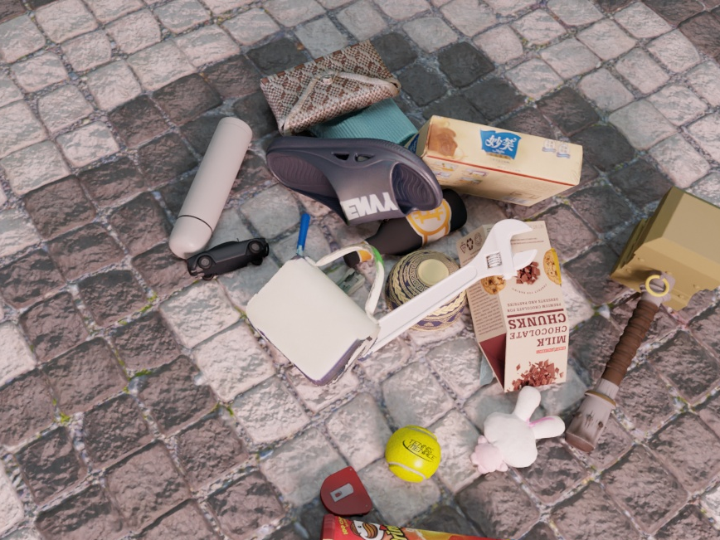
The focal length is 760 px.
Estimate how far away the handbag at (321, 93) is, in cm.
110.7
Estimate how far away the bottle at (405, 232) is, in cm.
104.8
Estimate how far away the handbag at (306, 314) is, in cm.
95.8
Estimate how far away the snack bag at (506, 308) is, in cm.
97.7
